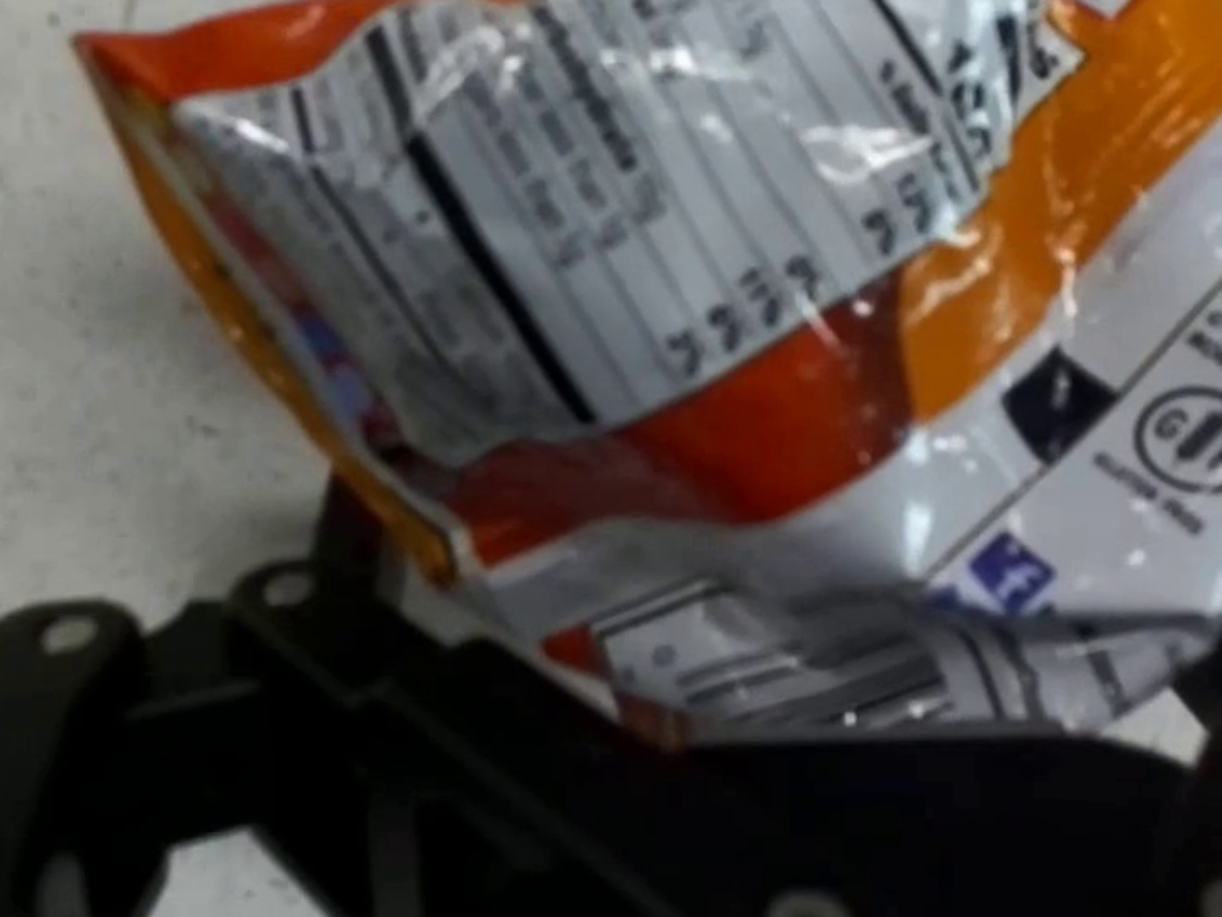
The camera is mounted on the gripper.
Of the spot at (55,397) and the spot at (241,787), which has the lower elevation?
the spot at (55,397)
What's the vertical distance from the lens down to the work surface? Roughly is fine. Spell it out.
one hundred fifty-three millimetres
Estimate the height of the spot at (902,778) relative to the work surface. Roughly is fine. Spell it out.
seventy-four millimetres
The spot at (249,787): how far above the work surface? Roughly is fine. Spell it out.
fifty-eight millimetres
